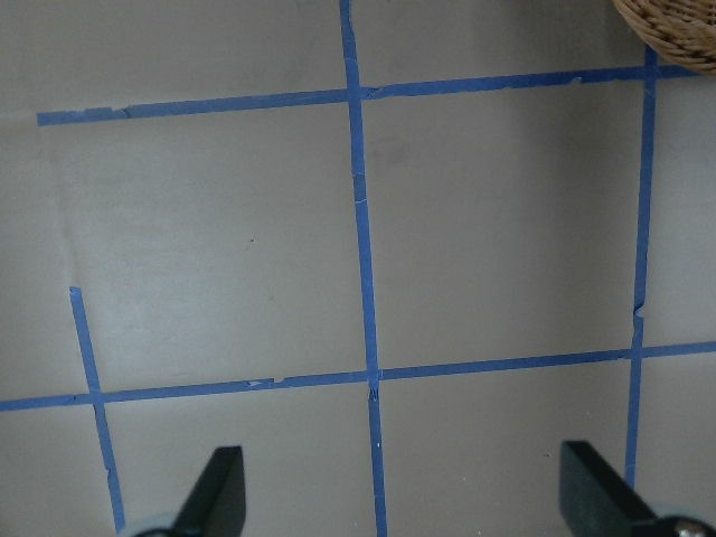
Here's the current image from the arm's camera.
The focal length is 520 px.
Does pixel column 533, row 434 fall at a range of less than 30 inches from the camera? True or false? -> true
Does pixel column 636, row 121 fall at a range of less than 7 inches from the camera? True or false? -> false
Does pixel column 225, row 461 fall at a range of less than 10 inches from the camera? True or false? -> true
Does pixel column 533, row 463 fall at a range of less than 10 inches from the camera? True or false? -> false
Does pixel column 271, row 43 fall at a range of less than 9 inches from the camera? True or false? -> false
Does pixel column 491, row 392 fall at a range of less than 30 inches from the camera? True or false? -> true
